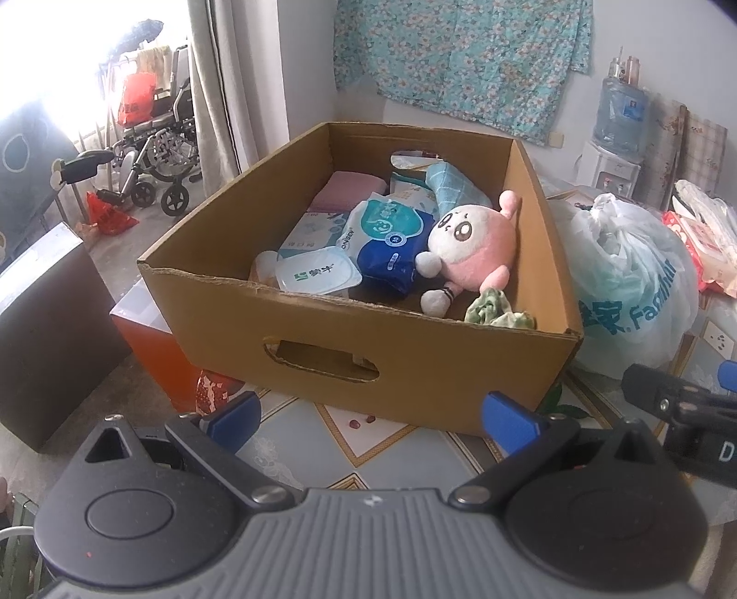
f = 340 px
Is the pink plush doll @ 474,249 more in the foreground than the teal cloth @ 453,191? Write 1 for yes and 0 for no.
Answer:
1
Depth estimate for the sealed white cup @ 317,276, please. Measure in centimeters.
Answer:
27.2
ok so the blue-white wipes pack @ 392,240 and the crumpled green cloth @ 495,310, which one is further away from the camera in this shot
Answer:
blue-white wipes pack
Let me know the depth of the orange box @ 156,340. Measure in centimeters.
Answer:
41.5
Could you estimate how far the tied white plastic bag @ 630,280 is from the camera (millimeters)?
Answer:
231
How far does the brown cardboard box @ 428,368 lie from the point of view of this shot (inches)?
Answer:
7.9
